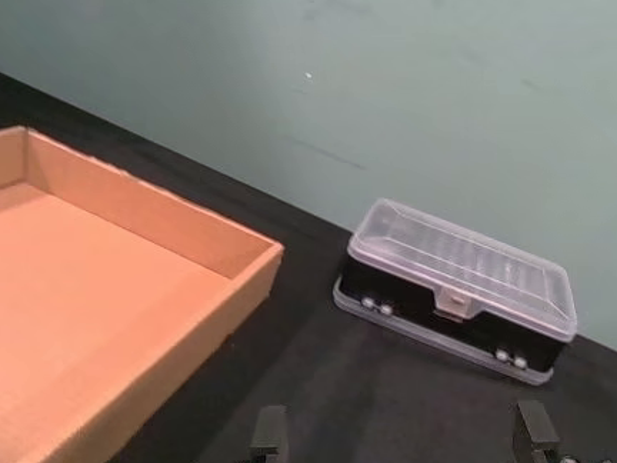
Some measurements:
Question: What's the straight distance from the spot at pixel (247, 176) over to the plastic case at (460, 290)? No need to be exact.
Answer: 0.53 metres

Question: Can you tell me which is farther away, the spot at pixel (60, 187) or the spot at pixel (247, 176)?
Answer: the spot at pixel (247, 176)

Question: From where this photo was taken, how far away is the plastic case at (460, 290)? No need to be exact.
Answer: 0.35 metres

Question: What's the depth to the spot at pixel (550, 155)? No need to be exact.
Answer: 0.64 metres

Question: Give me the direct distance from the spot at pixel (426, 62) to the spot at pixel (582, 252). No need to be exact.
Answer: 0.30 metres

Question: What's the distance from my viewpoint to the spot at pixel (582, 252)? No need to be exact.
Answer: 0.66 metres

